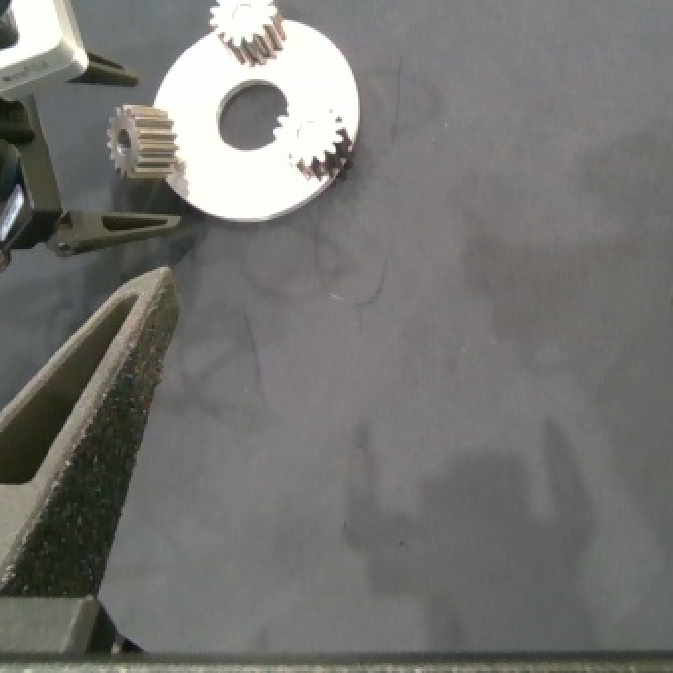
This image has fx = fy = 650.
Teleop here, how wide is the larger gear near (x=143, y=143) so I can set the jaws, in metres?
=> about 0.042m
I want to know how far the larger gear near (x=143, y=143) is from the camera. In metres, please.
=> about 0.378m
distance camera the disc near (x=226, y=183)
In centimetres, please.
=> about 40.1cm
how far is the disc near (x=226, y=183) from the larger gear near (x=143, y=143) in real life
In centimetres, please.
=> about 5.3cm
